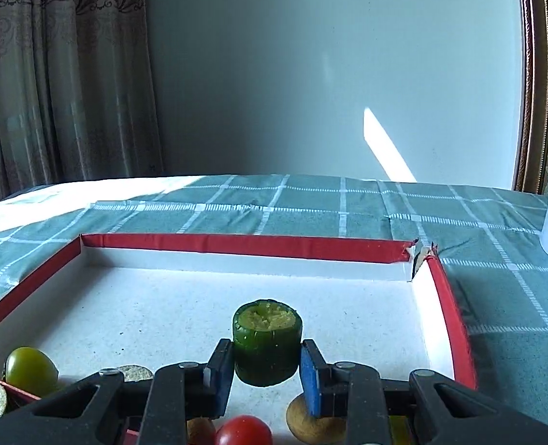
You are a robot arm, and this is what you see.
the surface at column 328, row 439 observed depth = 137 millimeters
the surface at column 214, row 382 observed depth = 94 millimeters
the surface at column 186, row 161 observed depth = 1273 millimeters
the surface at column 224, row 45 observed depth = 1063 millimeters
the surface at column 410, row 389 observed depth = 83 millimeters
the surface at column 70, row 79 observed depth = 876 millimeters
